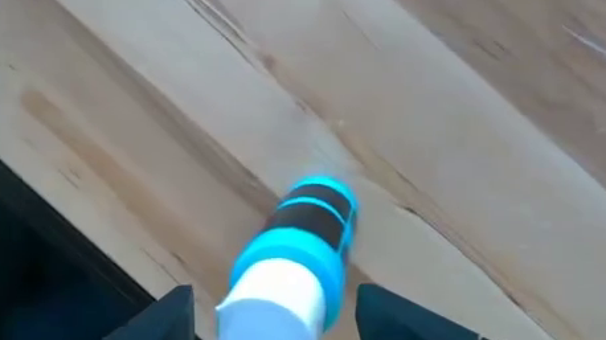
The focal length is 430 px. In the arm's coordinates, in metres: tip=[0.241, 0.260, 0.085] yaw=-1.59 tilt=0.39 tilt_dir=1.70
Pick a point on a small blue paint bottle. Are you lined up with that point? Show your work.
Small blue paint bottle: pixel (279, 306)
Going straight down, the gripper lands at: (283, 299)
Offset right in the image ~ 0.002 m
Offset up in the image ~ 0.003 m
Image right, in the arm's axes = (cos(yaw), sin(yaw)) = (cos(-1.59), sin(-1.59)) = (-0.019, -1.000)
Image up, in the arm's axes = (-sin(yaw), cos(yaw)) = (1.000, -0.019)
Move = offset right * image right + offset up * image up = 0.002 * (-0.019, -1.000) + 0.003 * (1.000, -0.019) = (0.003, -0.002) m
New position = tip + move = (0.241, 0.260) + (0.003, -0.002) = (0.244, 0.258) m
Distance to move = sqrt(0.003**2 + (-0.002)**2) = 0.004 m
Lined up (within 0.02 m)? 0.004 < 0.02, so yes
